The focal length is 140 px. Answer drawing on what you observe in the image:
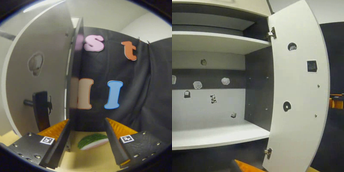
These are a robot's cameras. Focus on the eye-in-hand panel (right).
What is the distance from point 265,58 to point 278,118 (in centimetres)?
31.6

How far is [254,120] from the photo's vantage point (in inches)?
28.17

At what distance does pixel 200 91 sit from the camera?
0.66m

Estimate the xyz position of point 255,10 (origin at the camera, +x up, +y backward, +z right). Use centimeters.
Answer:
(39.0, -55.3, 3.3)

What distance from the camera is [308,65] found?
43.9 centimetres

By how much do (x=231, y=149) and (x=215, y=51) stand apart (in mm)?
640

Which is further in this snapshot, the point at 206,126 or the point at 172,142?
the point at 206,126

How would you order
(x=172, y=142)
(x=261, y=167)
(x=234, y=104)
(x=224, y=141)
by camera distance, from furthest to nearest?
1. (x=234, y=104)
2. (x=261, y=167)
3. (x=224, y=141)
4. (x=172, y=142)

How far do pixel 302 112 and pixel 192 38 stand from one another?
496 millimetres

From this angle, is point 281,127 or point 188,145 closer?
point 188,145

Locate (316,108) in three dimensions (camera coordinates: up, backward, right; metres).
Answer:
(-0.068, -0.404, 0.191)

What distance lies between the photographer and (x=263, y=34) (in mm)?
638

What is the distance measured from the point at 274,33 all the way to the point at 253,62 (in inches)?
9.20

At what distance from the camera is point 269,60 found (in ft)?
2.05

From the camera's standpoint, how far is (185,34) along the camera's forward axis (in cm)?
40.9

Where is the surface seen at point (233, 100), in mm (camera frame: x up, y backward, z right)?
(-90, -773, -141)

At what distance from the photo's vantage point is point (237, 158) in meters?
0.62

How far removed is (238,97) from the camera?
793 millimetres

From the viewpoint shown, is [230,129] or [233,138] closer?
[233,138]

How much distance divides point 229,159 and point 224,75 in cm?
51.8

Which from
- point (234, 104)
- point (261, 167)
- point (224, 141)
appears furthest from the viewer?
point (234, 104)

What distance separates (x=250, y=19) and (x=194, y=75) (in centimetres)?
43.9

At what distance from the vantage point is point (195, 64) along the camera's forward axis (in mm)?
649
